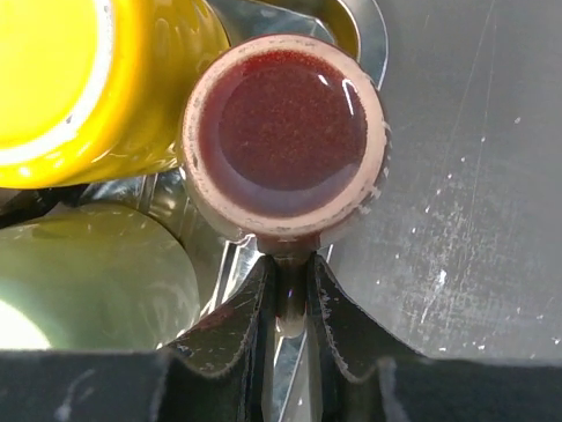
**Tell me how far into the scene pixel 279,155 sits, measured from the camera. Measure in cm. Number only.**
9.0

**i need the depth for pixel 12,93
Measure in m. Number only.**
0.120

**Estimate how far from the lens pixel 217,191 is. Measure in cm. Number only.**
9.1

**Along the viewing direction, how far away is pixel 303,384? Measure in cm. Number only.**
21.4

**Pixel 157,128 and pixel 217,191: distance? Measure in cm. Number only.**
6.2

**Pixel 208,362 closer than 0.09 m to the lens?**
Yes.

